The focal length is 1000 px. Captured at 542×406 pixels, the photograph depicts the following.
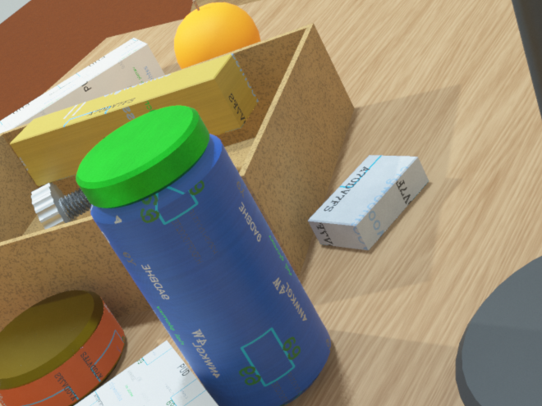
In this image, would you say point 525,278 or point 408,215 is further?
point 408,215

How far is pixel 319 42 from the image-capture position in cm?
72.0

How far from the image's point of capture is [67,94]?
97.4 cm

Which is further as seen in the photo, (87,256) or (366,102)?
(366,102)

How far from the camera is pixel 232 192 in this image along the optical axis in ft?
1.507

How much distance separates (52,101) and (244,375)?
56.1cm

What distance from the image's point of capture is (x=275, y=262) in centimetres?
48.1

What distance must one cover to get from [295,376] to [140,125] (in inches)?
5.68

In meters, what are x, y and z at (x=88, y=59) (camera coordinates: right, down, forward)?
(-0.222, -0.175, 1.210)

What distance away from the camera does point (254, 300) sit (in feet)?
1.542

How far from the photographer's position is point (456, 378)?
0.442 metres

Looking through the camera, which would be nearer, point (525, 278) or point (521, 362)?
point (521, 362)

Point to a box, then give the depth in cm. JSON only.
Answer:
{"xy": [369, 202], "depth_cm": 58.8}

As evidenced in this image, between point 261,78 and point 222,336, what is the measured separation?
0.320m

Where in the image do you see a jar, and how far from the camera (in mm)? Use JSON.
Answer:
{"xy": [205, 259], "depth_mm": 454}

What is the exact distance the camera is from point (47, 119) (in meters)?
0.771

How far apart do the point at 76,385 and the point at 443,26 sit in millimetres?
419

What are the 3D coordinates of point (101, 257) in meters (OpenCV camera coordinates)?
(-0.106, 0.034, 0.625)

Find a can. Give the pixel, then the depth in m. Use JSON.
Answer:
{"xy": [53, 355], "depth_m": 0.576}

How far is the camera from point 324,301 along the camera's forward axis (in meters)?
0.561
